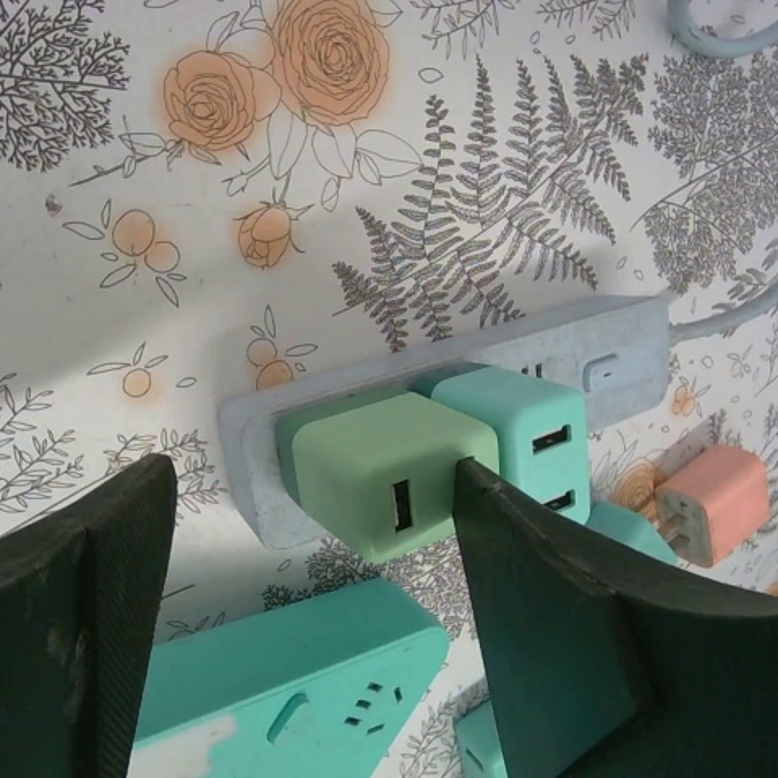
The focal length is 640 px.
**Question:** Which of the teal plug at (x=522, y=441) or the light green plug at (x=352, y=480) would come nearer the other if slid leftward in the camera's view?
**Answer:** the teal plug

**Question:** If the teal plug at (x=522, y=441) and the light green plug at (x=352, y=480) got mixed up and traded places, where would the teal plug at (x=522, y=441) sit relative to the light green plug at (x=352, y=480) afterward, left or right?
**Answer:** left

